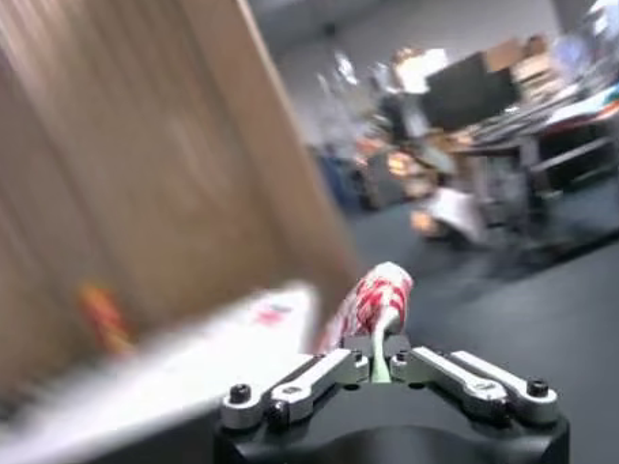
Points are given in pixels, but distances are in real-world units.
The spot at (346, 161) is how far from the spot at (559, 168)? 4.21 m
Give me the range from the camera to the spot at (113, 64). 1.41 m
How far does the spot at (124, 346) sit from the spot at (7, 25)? 0.97 m
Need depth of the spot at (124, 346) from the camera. 1.31 m
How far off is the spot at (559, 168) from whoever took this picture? 3.66 m
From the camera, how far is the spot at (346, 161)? 7.53 m
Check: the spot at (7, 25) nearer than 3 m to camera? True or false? True
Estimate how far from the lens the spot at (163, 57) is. 1.42 m
